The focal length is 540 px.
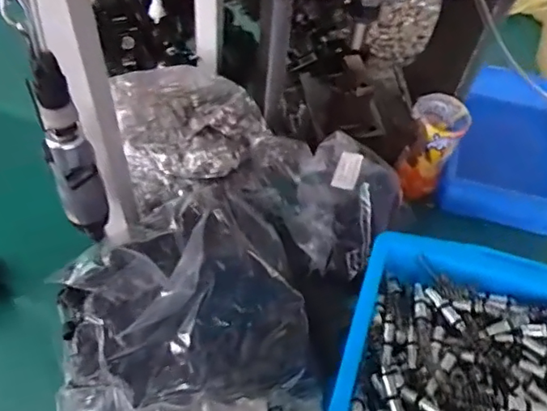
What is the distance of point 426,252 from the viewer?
1.722ft

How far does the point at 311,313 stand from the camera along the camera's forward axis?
643 mm

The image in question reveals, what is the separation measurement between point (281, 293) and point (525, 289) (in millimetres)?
249

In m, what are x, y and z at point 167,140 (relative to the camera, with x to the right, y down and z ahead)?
(-0.127, -0.078, 0.649)

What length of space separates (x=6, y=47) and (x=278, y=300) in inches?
35.56

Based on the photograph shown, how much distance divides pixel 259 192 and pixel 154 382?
268mm

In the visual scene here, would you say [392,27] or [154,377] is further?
[392,27]

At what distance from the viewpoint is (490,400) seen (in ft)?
1.452

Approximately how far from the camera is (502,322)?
0.493 m

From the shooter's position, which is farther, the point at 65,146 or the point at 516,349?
the point at 516,349

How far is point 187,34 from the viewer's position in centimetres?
81.5

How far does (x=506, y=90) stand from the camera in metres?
0.832

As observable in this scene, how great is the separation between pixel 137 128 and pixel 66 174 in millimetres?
190

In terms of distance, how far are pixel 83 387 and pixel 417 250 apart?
0.346 metres

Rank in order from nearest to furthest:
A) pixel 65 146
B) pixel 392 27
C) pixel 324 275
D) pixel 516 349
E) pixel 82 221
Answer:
pixel 65 146 → pixel 516 349 → pixel 82 221 → pixel 324 275 → pixel 392 27

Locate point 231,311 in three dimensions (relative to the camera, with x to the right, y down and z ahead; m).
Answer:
(-0.043, 0.109, 0.558)

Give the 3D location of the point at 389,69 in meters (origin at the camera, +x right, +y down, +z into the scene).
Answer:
(0.182, -0.213, 0.851)

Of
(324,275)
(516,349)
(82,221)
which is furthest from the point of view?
(324,275)

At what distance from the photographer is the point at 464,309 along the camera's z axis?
49.4 cm

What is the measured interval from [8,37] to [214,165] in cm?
74.4

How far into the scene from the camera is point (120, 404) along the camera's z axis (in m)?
0.526

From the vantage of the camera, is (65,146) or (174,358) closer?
(65,146)

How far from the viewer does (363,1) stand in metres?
0.651
